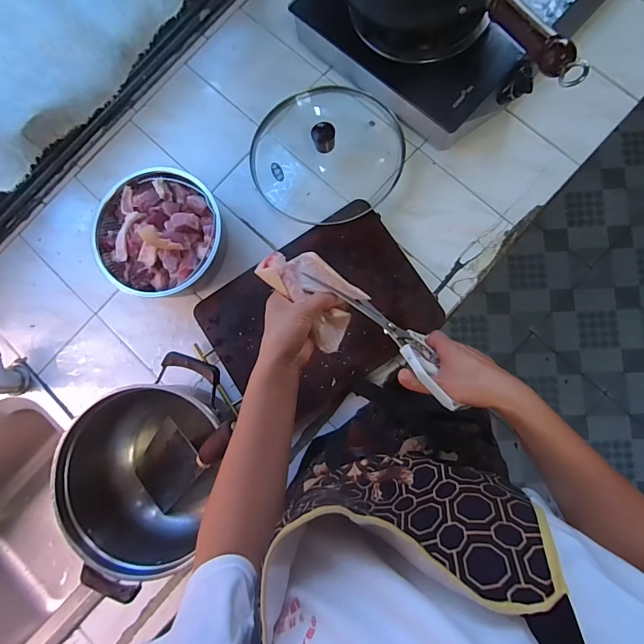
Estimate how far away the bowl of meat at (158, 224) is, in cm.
65.1
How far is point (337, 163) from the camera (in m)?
0.619
